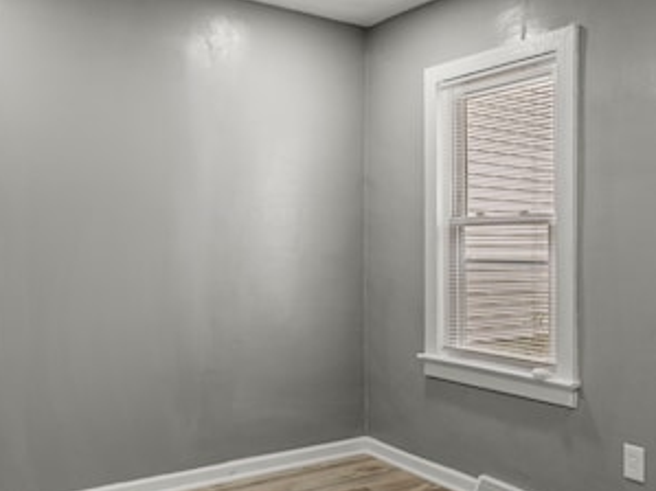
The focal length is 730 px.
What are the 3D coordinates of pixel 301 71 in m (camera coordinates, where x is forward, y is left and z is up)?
(4.04, 0.14, 0.96)

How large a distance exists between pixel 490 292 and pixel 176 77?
1877 millimetres

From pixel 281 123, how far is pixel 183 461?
1.83 metres

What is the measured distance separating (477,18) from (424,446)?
2.21 meters

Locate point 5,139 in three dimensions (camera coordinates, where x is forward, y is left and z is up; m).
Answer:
(3.17, 1.39, 0.46)

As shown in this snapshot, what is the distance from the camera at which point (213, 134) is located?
147 inches

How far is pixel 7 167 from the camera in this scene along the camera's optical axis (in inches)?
125

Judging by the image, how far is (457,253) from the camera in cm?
375

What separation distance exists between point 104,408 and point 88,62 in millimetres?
1606

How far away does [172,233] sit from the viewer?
3.62 meters

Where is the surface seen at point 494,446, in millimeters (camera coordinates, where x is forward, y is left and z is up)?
(3443, -793, -955)

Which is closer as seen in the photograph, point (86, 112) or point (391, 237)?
point (86, 112)

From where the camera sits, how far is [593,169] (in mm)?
3017

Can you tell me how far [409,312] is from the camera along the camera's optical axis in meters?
3.98

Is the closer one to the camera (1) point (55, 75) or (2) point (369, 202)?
(1) point (55, 75)

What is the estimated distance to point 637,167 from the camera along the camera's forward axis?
9.35ft

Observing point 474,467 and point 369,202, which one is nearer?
point 474,467

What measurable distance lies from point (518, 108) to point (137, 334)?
2.10 meters

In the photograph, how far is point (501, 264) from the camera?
139 inches

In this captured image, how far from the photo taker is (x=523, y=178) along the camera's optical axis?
11.1 ft

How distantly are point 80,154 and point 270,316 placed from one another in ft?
4.23
